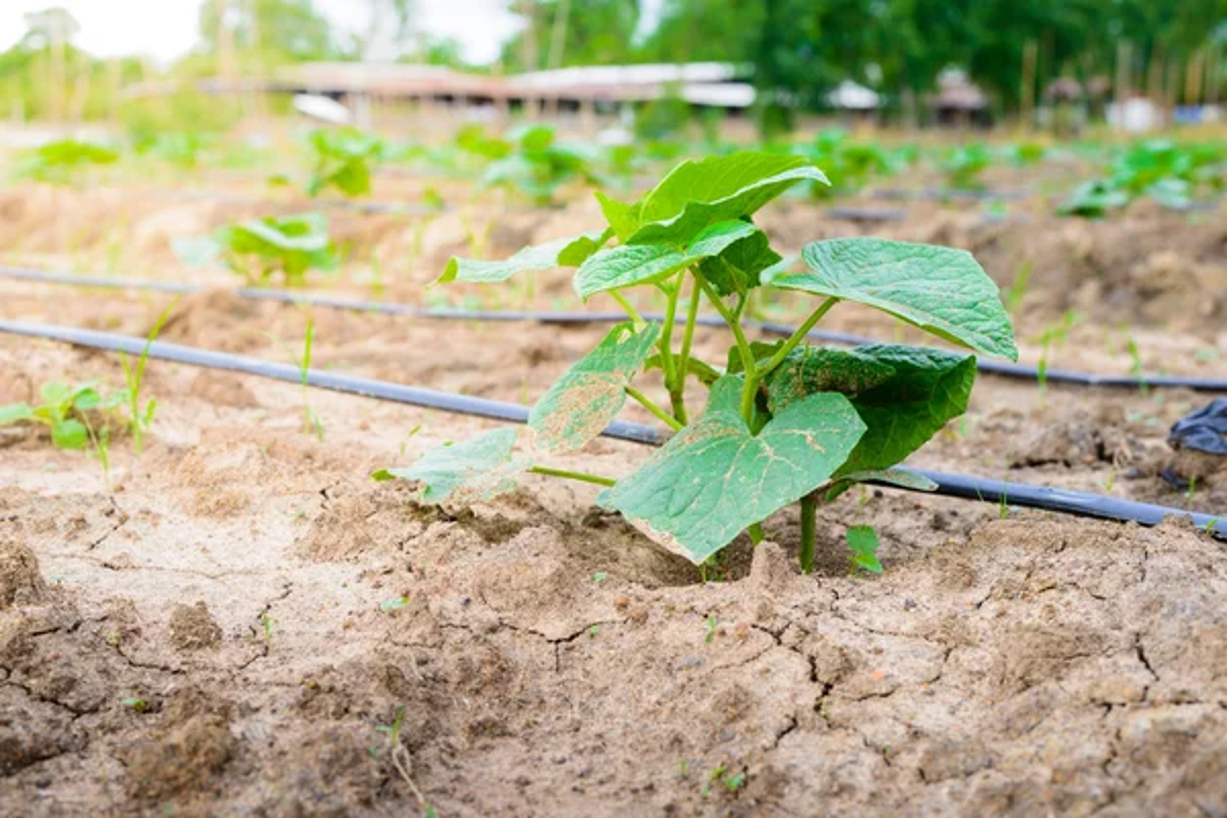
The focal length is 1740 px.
Q: real length of the green leaf seen at column 733, row 471 (centimeters)?
A: 12.6
Q: Determine the physical width of the plant stem seen at column 739, row 346. Give it in centimeters.
A: 0.7
Q: If you measured the small sprout seen at column 751, row 387 with a tape, what would you get along its longest side (centimeters)?
A: 34.2
